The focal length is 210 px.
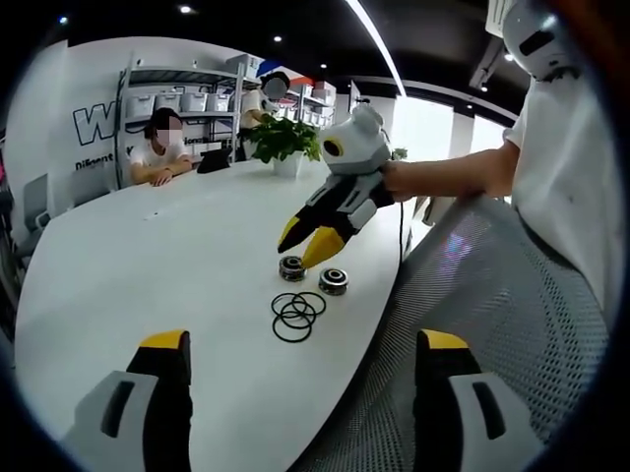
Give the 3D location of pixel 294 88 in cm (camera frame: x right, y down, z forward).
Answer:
(-29.8, -287.8, 319.3)

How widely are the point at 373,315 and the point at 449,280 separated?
0.106 meters

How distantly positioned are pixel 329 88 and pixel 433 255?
5.434 meters

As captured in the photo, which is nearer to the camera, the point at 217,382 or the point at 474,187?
the point at 217,382

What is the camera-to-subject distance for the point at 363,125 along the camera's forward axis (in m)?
0.201

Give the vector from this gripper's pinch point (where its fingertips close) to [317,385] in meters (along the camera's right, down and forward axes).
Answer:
(0.003, 0.079, 0.043)

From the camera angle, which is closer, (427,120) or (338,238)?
(338,238)

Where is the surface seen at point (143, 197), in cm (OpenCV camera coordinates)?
(-63.9, -16.0, 59.3)

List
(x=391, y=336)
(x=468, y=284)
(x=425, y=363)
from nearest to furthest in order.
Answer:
1. (x=425, y=363)
2. (x=468, y=284)
3. (x=391, y=336)

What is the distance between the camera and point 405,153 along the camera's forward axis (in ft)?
13.212

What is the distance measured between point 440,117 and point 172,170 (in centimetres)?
606.5

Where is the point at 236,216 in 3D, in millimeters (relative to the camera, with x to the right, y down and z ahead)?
(-180, -54, 484)

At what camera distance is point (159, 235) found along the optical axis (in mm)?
364

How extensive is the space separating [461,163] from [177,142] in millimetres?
1419

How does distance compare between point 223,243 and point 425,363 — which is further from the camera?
point 223,243

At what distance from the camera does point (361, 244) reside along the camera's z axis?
415mm

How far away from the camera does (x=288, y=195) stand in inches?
26.65

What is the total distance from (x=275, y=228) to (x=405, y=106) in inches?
237.30

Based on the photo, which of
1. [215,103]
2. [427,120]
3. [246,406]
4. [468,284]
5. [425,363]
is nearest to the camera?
[425,363]

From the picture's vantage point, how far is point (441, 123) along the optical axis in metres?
4.135

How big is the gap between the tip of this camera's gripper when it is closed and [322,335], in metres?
0.111

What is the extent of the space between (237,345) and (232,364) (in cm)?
2.4

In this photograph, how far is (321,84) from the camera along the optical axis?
4055 millimetres

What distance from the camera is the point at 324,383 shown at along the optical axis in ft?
0.528

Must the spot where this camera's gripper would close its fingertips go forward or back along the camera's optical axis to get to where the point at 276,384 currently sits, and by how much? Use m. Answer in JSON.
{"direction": "forward", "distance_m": 0.040}

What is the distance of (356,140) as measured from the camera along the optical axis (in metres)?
0.206

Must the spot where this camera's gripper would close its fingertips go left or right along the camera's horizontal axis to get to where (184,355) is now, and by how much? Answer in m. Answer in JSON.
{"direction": "left", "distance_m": 0.063}
